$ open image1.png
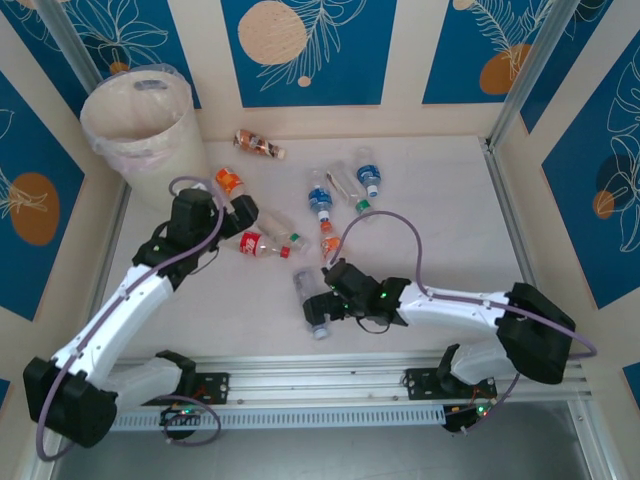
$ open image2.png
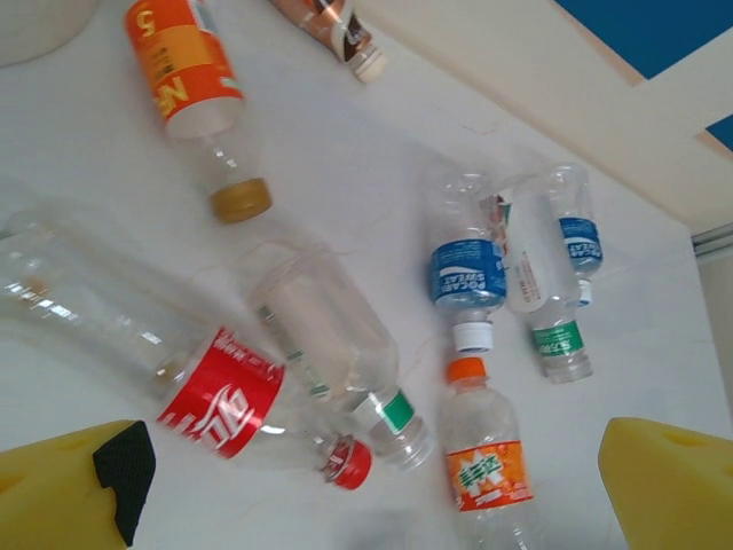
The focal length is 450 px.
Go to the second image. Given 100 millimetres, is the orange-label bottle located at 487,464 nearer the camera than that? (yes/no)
no
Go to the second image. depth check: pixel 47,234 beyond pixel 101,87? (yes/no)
no
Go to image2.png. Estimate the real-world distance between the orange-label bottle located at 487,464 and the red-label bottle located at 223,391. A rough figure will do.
approx. 201 millimetres
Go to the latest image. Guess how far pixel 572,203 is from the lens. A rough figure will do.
approx. 487 millimetres
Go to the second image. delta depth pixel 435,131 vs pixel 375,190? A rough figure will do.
approx. 73 millimetres
